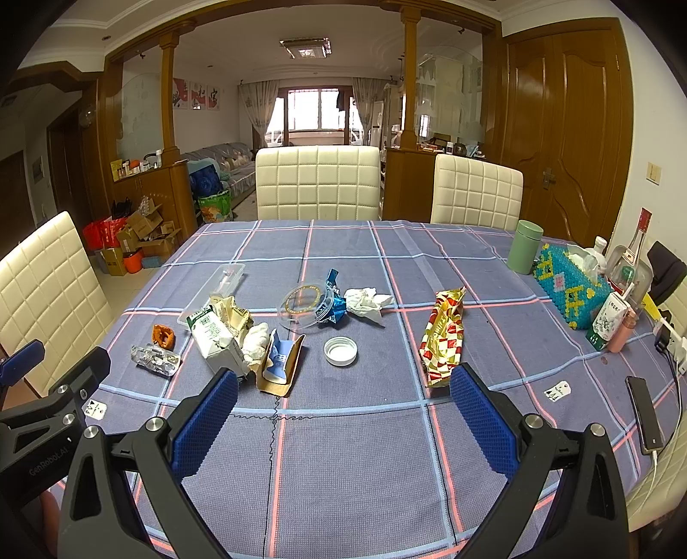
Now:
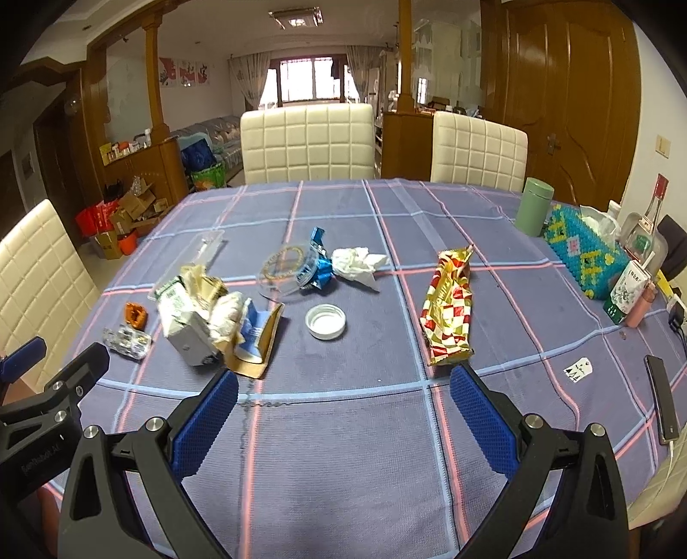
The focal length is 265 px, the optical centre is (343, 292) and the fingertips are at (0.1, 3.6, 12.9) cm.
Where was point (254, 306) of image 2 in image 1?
[278, 336]
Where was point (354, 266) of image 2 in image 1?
[364, 305]
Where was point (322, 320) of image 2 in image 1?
[337, 350]
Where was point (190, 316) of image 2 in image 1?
[229, 341]
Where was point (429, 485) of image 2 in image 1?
[426, 484]
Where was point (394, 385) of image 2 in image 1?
[398, 403]
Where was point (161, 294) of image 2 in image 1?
[195, 320]
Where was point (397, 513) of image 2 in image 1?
[400, 506]
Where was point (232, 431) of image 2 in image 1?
[262, 439]
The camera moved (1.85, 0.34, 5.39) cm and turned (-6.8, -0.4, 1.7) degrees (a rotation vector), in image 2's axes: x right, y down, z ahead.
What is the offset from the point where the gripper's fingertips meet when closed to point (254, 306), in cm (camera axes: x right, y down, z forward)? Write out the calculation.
Match in image 1: (278, 336)
Lens distortion: small
Corrected for the turn = (278, 336) rotated by (6.8, 0.4, -1.7) degrees = (282, 306)
Parallax in x = 282 - 254 = 28 px
Pixels from centre = 282 - 343 = -61 px
Depth = (focal length * move right - pixels from centre * move ahead) / parallax = (265 * 1.85 - (-61) * 5.39) / 28 = (490.25 - (-328.79)) / 28 = 819.04 / 28 = 29.3 cm
Right of the camera ≈ -10.2 cm
Down from the camera ≈ 1.6 cm
Offset = (right, down, depth) - fingertips = (-10.2, 1.6, 29.3) - (0.1, 3.6, 12.9) = (-10.3, -2.0, 16.4) cm
Between the fingers? no
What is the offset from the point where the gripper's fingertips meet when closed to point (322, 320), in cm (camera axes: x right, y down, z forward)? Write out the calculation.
Match in image 1: (337, 350)
Lens distortion: small
Corrected for the turn = (337, 350) rotated by (6.8, 0.4, -1.7) degrees = (340, 318)
Parallax in x = 340 - 322 = 18 px
Pixels from centre = 340 - 343 = -3 px
Depth = (focal length * move right - pixels from centre * move ahead) / parallax = (265 * 1.85 - (-3) * 5.39) / 18 = (490.25 - (-16.17)) / 18 = 506.42 / 18 = 28.1 cm
Right of the camera = (x - centre x) * depth / focal length = (322 - 343) * 28.1 / 265 = -2.2 cm
Down from the camera = (y - centre y) * depth / focal length = (320 - 292) * 28.1 / 265 = 3.0 cm
Offset = (right, down, depth) - fingertips = (-2.2, 3.0, 28.1) - (0.1, 3.6, 12.9) = (-2.3, -0.6, 15.2) cm
Between the fingers? no
